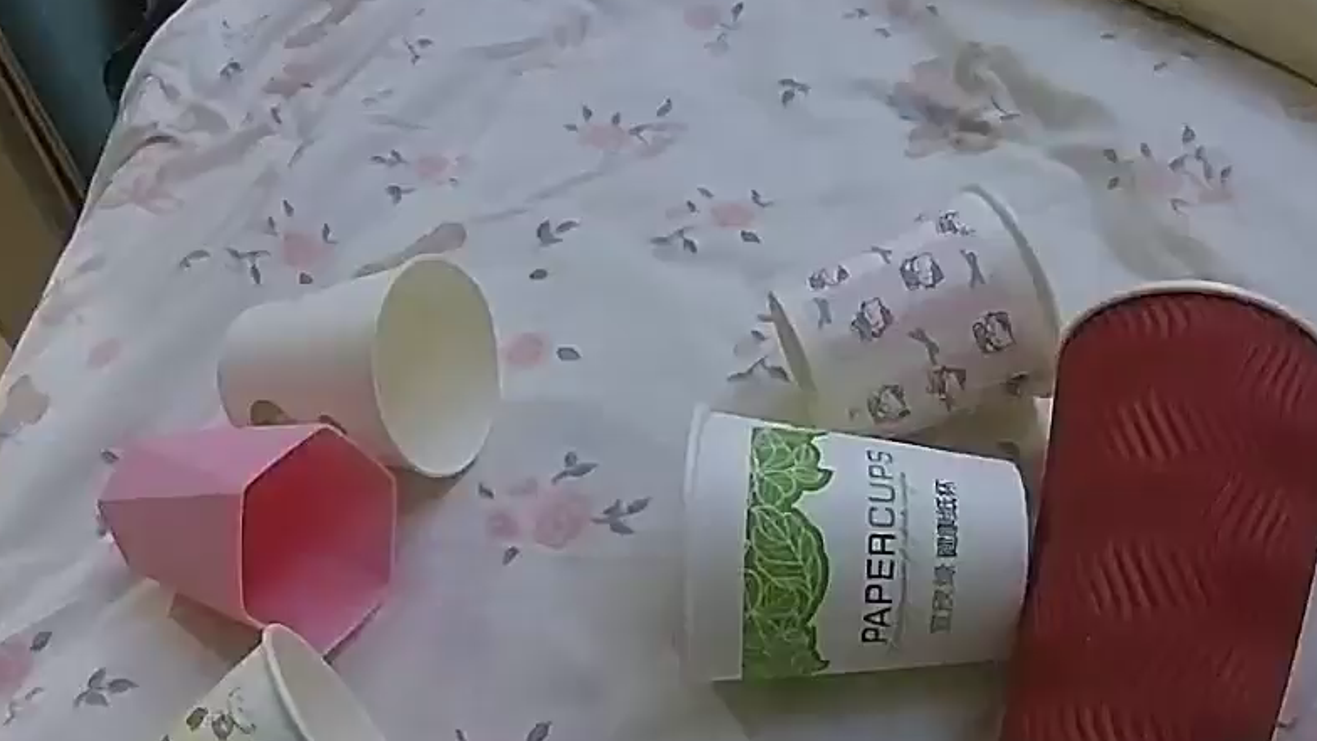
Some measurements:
<question>Viewing this image upside down (turned, not mirrored), which side of the white cup at x=393, y=355 is the cartoon-print cup at x=926, y=325 on, left or right? Answer in JSON.</question>
<answer>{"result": "left"}</answer>
<question>Dragging a cursor across the photo from the right edge to the left edge, which would it pass first, the red ribbed cup at x=1196, y=409 or the white cup at x=393, y=355? Answer in JSON.</question>
<answer>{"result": "the red ribbed cup"}</answer>
<question>The red ribbed cup at x=1196, y=409 should sit in the middle of the final image. Adding canvas is not allowed, only trimming: which side, left or right? Answer in JSON.</question>
<answer>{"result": "left"}</answer>
<question>Moving the cartoon-print cup at x=926, y=325 which way, right or left, would make it less off-centre in the picture? Answer in JSON.</question>
<answer>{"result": "left"}</answer>
